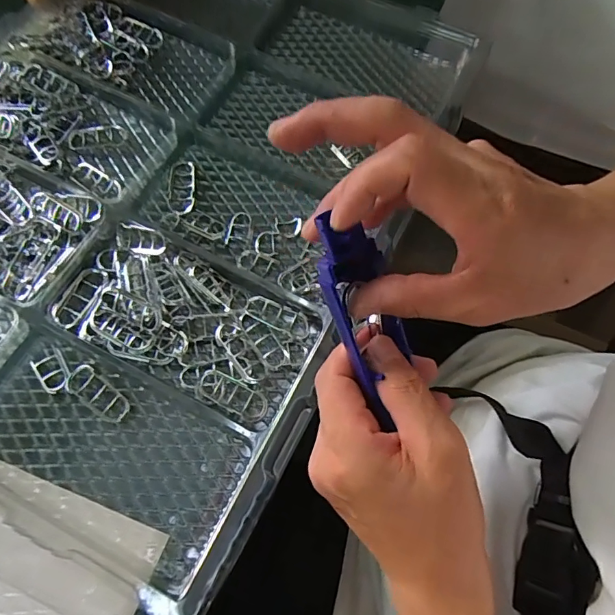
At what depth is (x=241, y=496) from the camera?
0.303 m

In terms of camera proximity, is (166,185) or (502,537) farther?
(166,185)

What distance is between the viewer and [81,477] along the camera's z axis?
1.062 ft

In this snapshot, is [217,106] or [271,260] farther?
[217,106]

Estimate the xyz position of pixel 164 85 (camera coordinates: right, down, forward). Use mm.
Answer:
(-142, -220, 461)

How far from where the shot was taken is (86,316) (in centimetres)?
35.5

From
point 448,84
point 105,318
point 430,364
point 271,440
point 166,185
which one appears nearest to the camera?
point 430,364

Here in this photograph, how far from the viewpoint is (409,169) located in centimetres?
18.5

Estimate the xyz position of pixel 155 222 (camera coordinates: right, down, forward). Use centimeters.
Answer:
(-13.0, -7.2, 39.8)

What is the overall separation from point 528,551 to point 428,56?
17.45 inches

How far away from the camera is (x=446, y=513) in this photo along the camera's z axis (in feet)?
0.714

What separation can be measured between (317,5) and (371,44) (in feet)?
0.255

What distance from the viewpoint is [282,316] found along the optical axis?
1.221ft

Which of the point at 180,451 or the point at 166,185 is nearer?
the point at 180,451

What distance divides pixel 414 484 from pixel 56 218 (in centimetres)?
33.8

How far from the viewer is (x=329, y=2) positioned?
0.496 meters

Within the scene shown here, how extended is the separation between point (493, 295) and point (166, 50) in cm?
43.2

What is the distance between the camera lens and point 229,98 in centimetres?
45.4

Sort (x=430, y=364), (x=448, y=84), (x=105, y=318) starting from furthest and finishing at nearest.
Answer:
(x=448, y=84) > (x=105, y=318) > (x=430, y=364)

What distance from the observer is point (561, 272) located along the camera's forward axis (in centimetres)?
20.9

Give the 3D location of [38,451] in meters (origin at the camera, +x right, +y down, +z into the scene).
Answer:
(-0.191, 0.102, 0.329)

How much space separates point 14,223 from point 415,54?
1.338 ft

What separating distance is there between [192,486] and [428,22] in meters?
0.468
